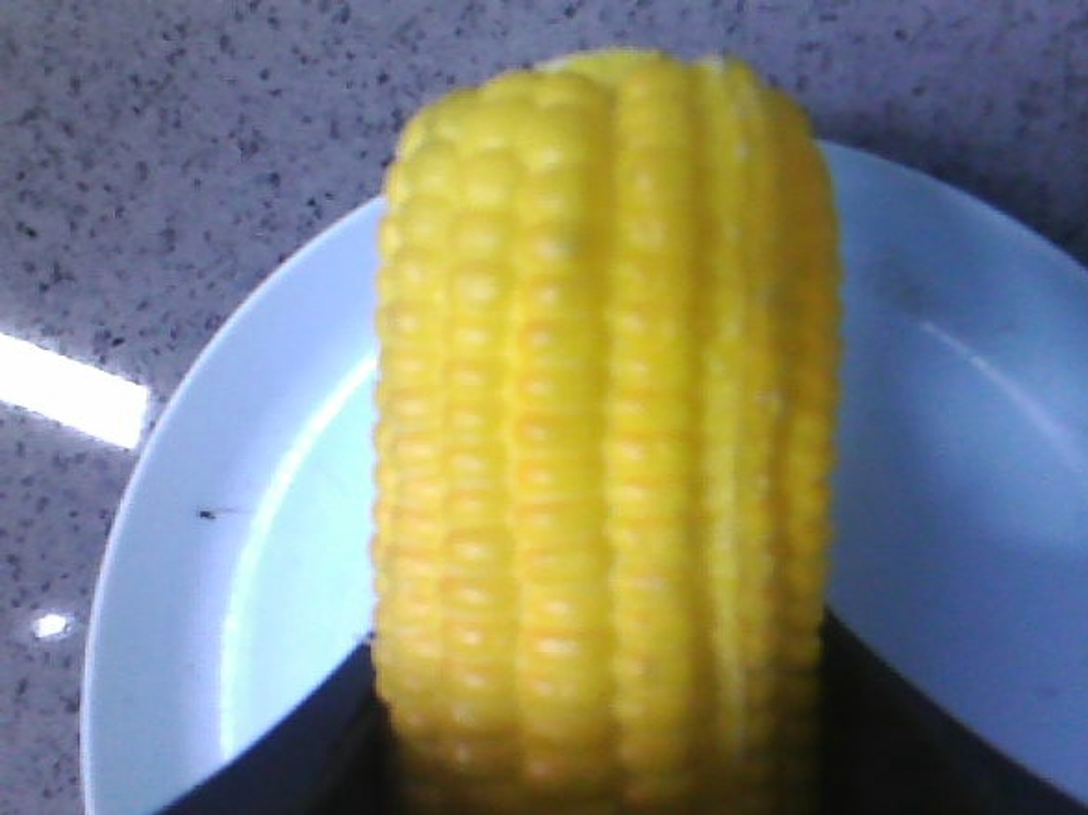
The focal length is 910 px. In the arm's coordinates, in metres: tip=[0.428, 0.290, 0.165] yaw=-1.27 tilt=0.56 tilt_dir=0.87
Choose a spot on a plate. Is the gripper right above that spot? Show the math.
Plate: pixel (1011, 480)
Spot straight below the gripper: (610, 673)
Gap right in the picture ≈ 0.050 m
Gap up in the picture ≈ 0.024 m
Picture right, in the arm's axes = (cos(yaw), sin(yaw)) = (cos(-1.27), sin(-1.27)) = (0.296, -0.955)
Picture up, in the arm's axes = (-sin(yaw), cos(yaw)) = (0.955, 0.296)
Move = gap right * picture right + gap up * picture up = 0.050 * (0.296, -0.955) + 0.024 * (0.955, 0.296) = (0.038, -0.041) m
New position = tip + move = (0.428, 0.290) + (0.038, -0.041) = (0.466, 0.249) m
Length of the move = sqrt(0.038^2 + (-0.041)^2) = 0.056 m
Lined up (within 0.02 m)? 0.056 >= 0.02, so no
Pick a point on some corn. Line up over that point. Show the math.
Corn: pixel (612, 273)
Spot straight below the gripper: (610, 673)
Gap right in the picture ≈ 0.012 m
Gap up in the picture ≈ 0.042 m
Picture right, in the arm's axes = (cos(yaw), sin(yaw)) = (cos(-1.27), sin(-1.27)) = (0.296, -0.955)
Picture up, in the arm's axes = (-sin(yaw), cos(yaw)) = (0.955, 0.296)
Move = gap right * picture right + gap up * picture up = 0.012 * (0.296, -0.955) + 0.042 * (0.955, 0.296) = (0.044, 0.001) m
New position = tip + move = (0.428, 0.290) + (0.044, 0.001) = (0.472, 0.291) m
Length of the move = sqrt(0.044^2 + 0.001^2) = 0.044 m
Already lined up (within 0.02 m)? 0.044 >= 0.02, so no
